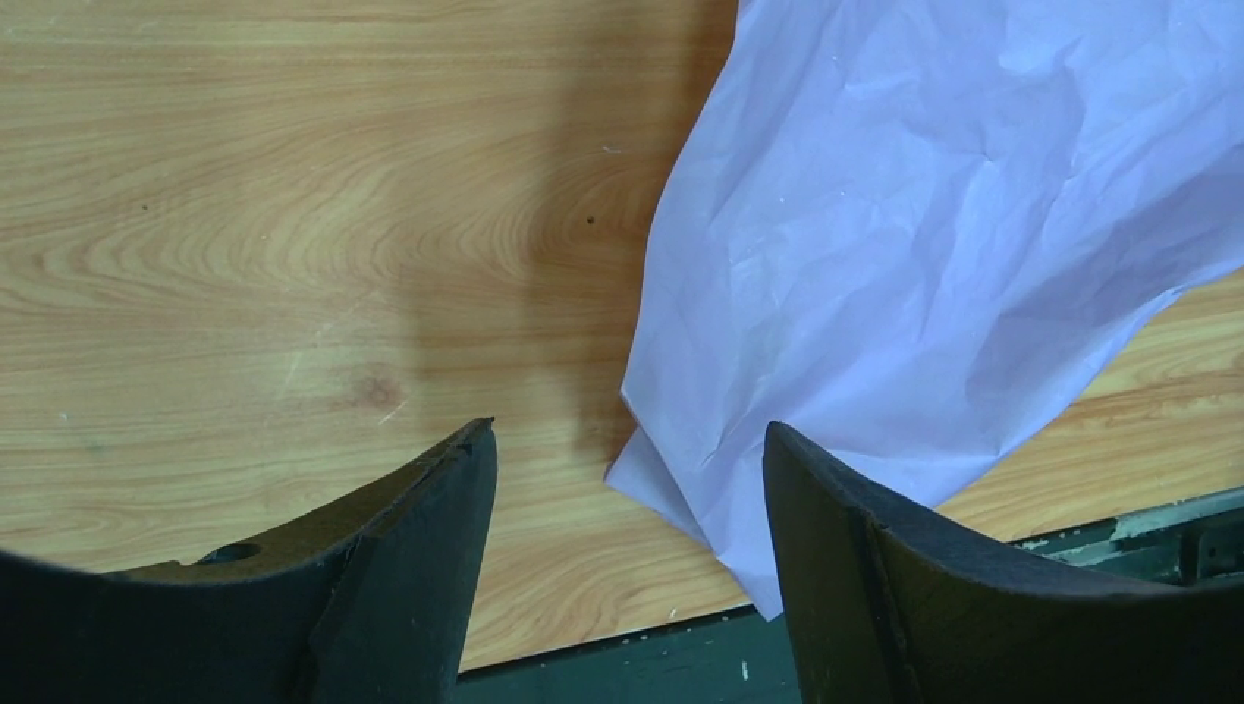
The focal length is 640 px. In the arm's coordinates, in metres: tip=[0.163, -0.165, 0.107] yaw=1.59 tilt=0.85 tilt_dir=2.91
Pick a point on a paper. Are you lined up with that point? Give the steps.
Paper: pixel (952, 197)
Where the gripper would land if it went straight down: (556, 382)
Gap right in the picture: about 0.126 m
Gap up in the picture: about 0.070 m
Picture right, in the arm's axes = (cos(yaw), sin(yaw)) = (cos(1.59), sin(1.59)) = (-0.019, 1.000)
Picture up, in the arm's axes = (-sin(yaw), cos(yaw)) = (-1.000, -0.019)
Move = gap right * picture right + gap up * picture up = 0.126 * (-0.019, 1.000) + 0.070 * (-1.000, -0.019) = (-0.072, 0.125) m
Target = tip + move = (0.163, -0.165) + (-0.072, 0.125) = (0.091, -0.040) m
Distance to move = sqrt((-0.072)^2 + 0.125^2) = 0.144 m
Lined up (within 0.02 m)? 0.144 >= 0.02, so no
